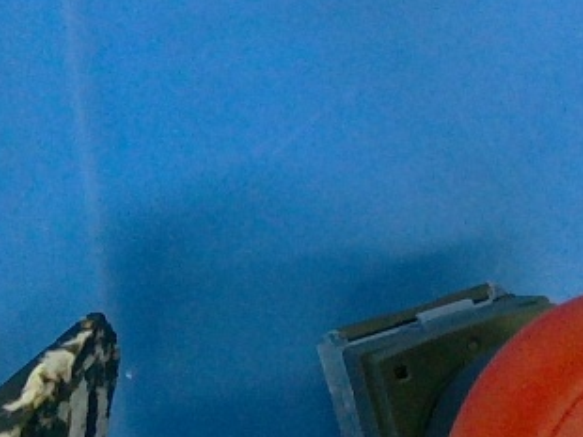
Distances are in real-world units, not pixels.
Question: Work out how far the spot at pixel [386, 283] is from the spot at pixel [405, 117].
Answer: The straight-line distance between the spot at pixel [386, 283] and the spot at pixel [405, 117] is 2.9cm.

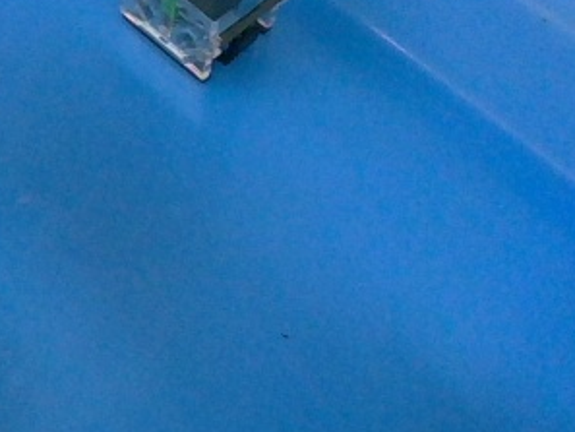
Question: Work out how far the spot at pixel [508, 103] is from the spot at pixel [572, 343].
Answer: The straight-line distance between the spot at pixel [508, 103] and the spot at pixel [572, 343] is 6.5cm.

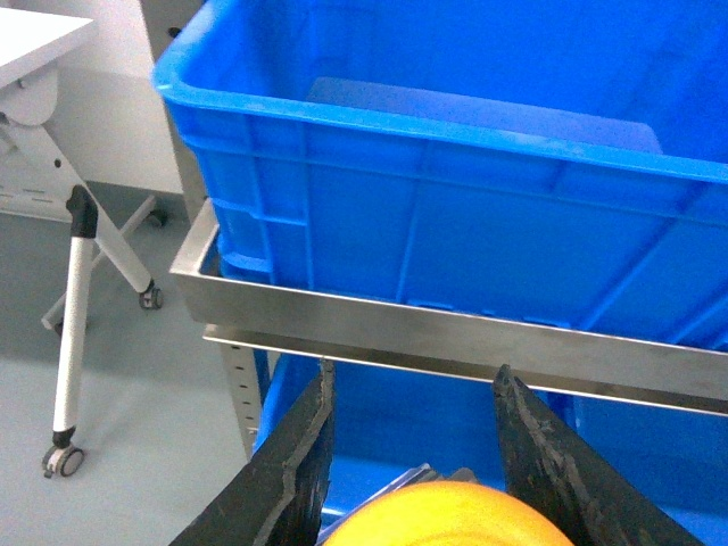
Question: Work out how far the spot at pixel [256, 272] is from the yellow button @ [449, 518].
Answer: The straight-line distance between the spot at pixel [256, 272] and the yellow button @ [449, 518] is 28.1cm.

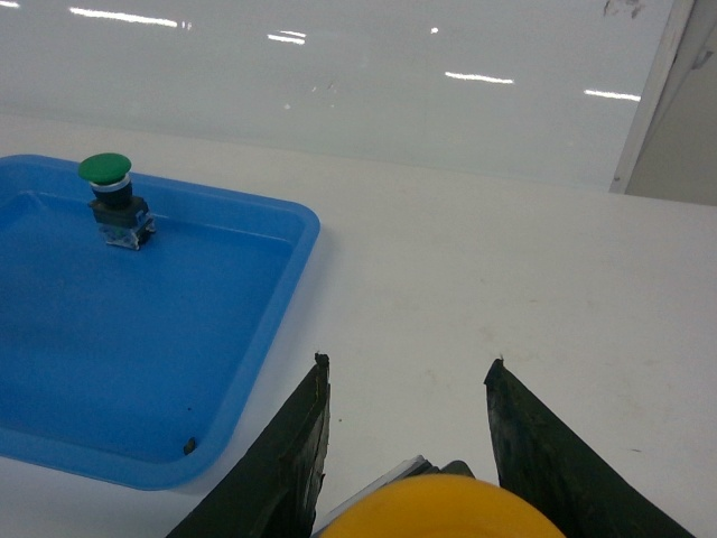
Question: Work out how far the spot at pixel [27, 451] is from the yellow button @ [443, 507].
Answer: The straight-line distance between the spot at pixel [27, 451] and the yellow button @ [443, 507] is 26.2cm.

